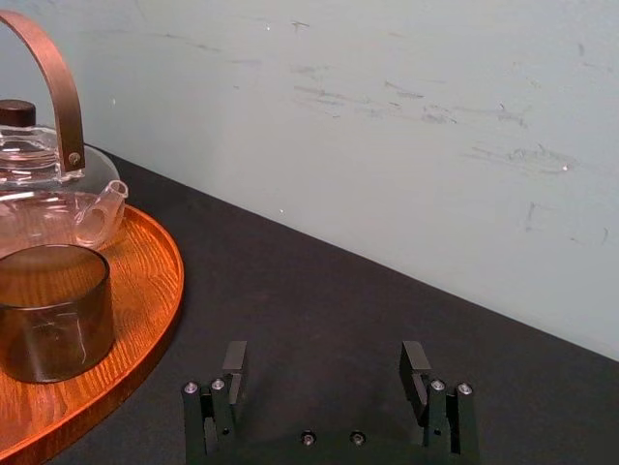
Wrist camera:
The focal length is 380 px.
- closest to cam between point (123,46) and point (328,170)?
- Point (328,170)
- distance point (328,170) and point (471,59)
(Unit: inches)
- Roughly 7 inches
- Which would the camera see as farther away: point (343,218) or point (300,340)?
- Point (343,218)
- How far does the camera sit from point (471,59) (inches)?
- Roughly 13 inches
